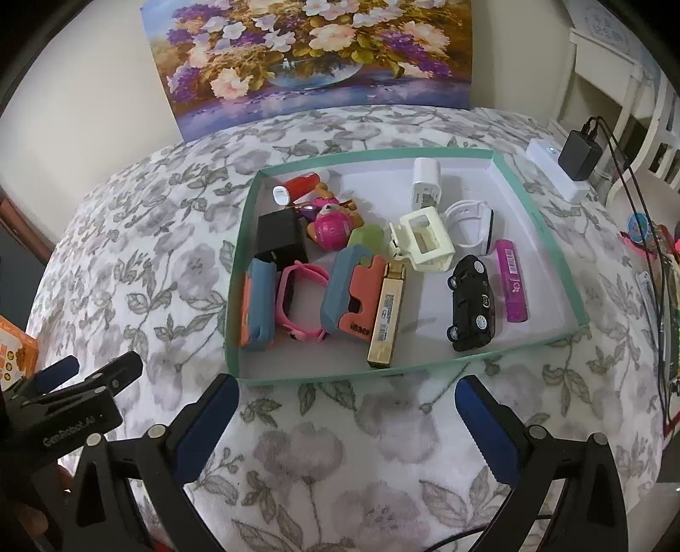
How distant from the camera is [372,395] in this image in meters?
0.182

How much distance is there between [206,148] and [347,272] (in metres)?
0.424

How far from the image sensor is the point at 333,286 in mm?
187

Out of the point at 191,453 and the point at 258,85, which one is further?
the point at 258,85

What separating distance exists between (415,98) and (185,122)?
1.539 ft

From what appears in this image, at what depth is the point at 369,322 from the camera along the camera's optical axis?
0.608 ft

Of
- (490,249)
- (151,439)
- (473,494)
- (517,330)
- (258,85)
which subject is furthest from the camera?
(258,85)

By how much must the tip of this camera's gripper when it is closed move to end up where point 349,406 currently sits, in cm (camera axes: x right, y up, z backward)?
(0.2, -4.2, -5.1)

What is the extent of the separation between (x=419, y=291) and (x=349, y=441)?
0.131m

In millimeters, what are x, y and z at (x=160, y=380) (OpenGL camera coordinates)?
(-180, -79, -202)

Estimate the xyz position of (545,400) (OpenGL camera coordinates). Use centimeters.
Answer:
(16.8, -8.4, -15.8)

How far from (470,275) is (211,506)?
0.285m

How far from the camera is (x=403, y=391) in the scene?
181 mm

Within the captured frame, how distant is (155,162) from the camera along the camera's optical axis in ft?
1.366

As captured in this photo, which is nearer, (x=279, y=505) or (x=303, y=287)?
(x=279, y=505)

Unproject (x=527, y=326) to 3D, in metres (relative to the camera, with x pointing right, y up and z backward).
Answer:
(0.158, -0.024, -0.185)

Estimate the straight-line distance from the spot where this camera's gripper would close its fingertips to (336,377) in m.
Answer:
0.048

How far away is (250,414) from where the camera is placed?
183mm

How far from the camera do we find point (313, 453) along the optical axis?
16.7 centimetres

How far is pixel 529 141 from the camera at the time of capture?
1.014 feet

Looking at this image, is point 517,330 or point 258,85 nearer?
point 517,330

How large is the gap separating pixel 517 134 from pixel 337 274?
1.431ft

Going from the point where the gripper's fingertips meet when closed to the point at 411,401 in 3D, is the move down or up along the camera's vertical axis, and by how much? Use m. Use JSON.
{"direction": "down", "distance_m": 0.038}

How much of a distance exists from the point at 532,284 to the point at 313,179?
241 millimetres

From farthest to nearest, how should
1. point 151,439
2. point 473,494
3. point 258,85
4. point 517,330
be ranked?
point 258,85
point 517,330
point 473,494
point 151,439

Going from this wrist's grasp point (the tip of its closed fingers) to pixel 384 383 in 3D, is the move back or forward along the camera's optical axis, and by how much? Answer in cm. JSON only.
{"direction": "forward", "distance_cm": 5.6}

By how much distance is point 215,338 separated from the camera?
0.707ft
